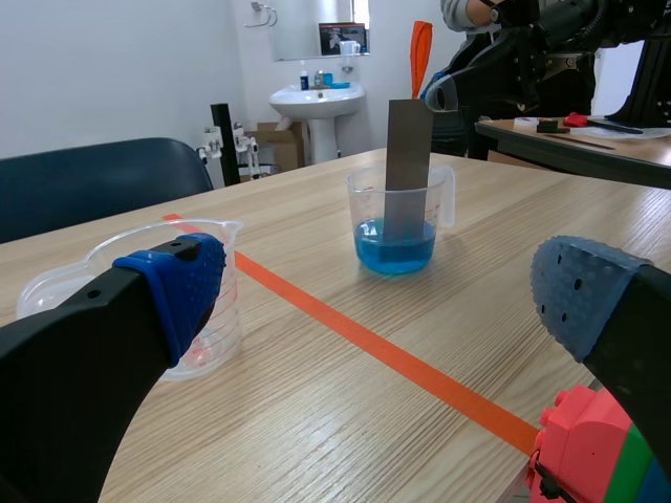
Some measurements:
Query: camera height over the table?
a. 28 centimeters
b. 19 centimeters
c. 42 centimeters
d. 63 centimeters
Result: b. 19 centimeters
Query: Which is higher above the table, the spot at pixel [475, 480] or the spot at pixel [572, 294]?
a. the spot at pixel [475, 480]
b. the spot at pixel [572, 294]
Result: b. the spot at pixel [572, 294]
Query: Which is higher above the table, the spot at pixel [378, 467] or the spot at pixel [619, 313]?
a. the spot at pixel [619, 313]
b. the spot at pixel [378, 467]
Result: a. the spot at pixel [619, 313]
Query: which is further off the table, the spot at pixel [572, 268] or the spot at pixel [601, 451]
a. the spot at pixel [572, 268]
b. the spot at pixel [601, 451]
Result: a. the spot at pixel [572, 268]
